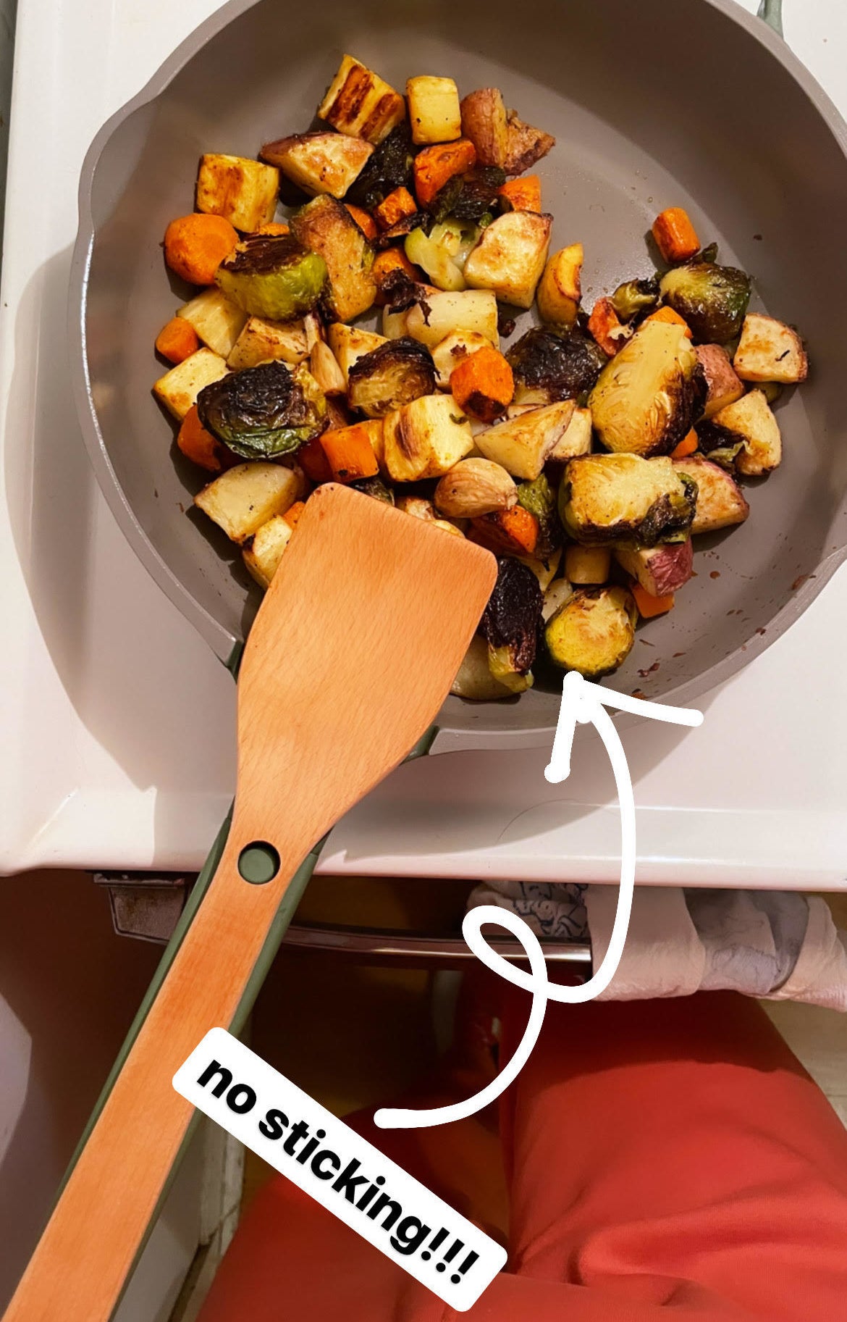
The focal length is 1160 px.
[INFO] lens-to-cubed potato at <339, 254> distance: 37.1 centimeters
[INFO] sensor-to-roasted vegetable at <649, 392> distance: 35.4 centimeters
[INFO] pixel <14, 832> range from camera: 37.5 centimeters
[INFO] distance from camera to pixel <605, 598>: 36.0 centimeters
